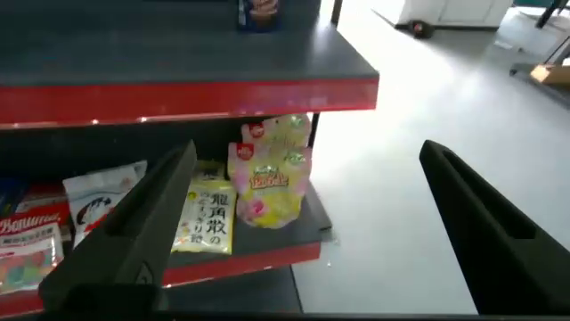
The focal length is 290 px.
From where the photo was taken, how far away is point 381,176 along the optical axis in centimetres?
160.2

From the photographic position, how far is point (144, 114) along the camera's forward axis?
31.5cm

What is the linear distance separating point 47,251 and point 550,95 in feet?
11.397

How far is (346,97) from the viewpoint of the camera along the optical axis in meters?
0.378

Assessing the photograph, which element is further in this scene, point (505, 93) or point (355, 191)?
point (505, 93)

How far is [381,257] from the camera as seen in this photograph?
1279 millimetres

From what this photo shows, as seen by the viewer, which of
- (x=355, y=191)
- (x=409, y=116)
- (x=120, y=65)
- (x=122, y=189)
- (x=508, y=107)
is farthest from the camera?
(x=508, y=107)

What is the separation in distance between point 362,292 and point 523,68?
2822 mm

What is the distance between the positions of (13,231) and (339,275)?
3.379 feet

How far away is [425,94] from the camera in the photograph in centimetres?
226.6

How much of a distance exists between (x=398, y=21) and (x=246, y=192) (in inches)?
129.13

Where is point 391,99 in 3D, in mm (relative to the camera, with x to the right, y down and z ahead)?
(778, -457, 2146)

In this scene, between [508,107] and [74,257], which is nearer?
[74,257]

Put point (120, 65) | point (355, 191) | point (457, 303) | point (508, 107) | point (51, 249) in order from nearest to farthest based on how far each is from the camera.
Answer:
point (120, 65) < point (51, 249) < point (457, 303) < point (355, 191) < point (508, 107)

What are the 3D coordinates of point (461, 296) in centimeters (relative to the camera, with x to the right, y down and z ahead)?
(72.8, 55.5, 121.0)

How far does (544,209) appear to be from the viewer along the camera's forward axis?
1.638 meters

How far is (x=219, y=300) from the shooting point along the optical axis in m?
0.970

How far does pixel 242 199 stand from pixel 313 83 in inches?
14.38

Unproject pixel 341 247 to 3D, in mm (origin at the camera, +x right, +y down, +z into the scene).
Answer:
(246, 374, 1282)

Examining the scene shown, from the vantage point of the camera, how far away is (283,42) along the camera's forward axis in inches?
16.97

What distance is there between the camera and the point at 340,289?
45.52 inches

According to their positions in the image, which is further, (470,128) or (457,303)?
(470,128)

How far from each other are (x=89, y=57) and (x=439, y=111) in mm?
2270
